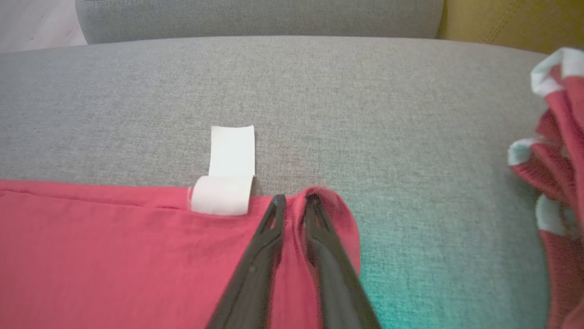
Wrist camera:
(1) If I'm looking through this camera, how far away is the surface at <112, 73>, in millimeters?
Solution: 173 mm
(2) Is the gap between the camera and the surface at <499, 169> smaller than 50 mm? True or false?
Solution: False
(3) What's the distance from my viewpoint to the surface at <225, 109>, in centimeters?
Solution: 14.7 cm
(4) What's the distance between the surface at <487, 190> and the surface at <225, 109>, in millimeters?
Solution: 159 mm
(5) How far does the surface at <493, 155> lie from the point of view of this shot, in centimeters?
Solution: 12.5 cm
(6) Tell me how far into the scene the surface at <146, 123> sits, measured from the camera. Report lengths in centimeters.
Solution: 14.5 cm
